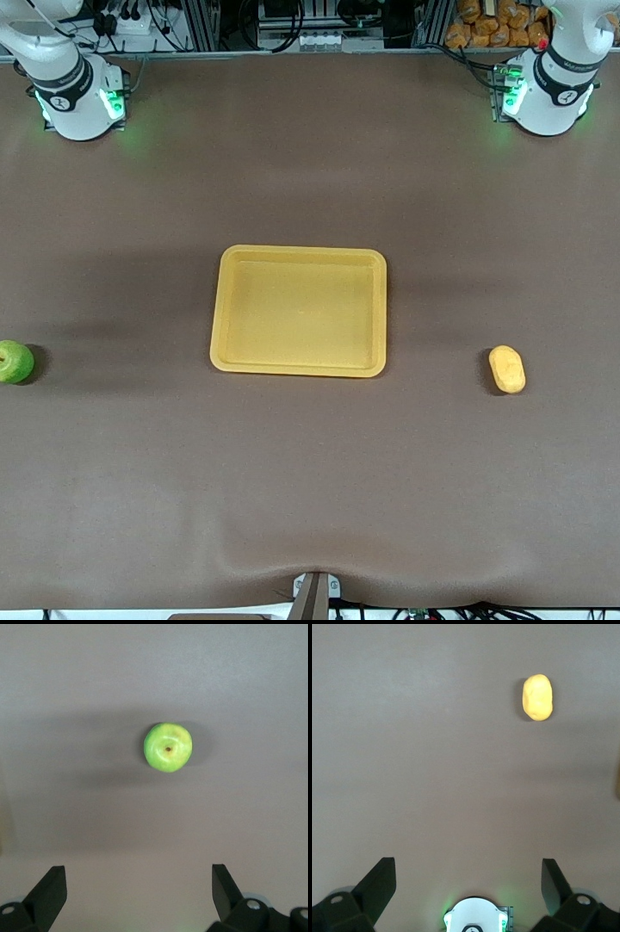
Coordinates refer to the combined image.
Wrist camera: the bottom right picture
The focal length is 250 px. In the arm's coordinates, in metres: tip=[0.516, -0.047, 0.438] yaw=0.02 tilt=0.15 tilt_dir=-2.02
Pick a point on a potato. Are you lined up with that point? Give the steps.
Potato: at (538, 698)
Going straight down, the gripper lands at: (492, 765)
Error right in the image ≈ 0.095 m
Error up in the image ≈ 0.146 m
Image right, in the arm's axes = (cos(yaw), sin(yaw)) = (cos(0.02), sin(0.02)) = (1.000, 0.020)
Image up, in the arm's axes = (-sin(yaw), cos(yaw)) = (-0.020, 1.000)
Move = error right · image right + error up · image up = 0.095 · (1.000, 0.020) + 0.146 · (-0.020, 1.000) = (0.092, 0.148) m
New position = tip + move = (0.516, -0.047) + (0.092, 0.148) = (0.608, 0.101) m
Distance to move = √(0.092² + 0.148²) = 0.174 m
Lined up (within 0.02 m)? 0.174 ≥ 0.02, so no
